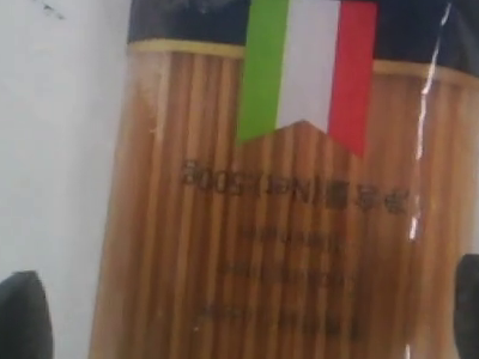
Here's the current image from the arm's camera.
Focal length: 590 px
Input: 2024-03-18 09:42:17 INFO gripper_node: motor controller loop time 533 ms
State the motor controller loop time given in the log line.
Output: 533 ms
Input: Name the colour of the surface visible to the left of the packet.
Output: White or light grey
Input: Can you confirm the long spaghetti pack at (301, 250) lies to the right of the end effector?
Output: yep
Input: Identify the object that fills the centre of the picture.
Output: It is a packet of long, thin pasta that looks like spaghetti.
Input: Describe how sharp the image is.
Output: The image is rather blurry, with soft edges and hard-to-read small print.
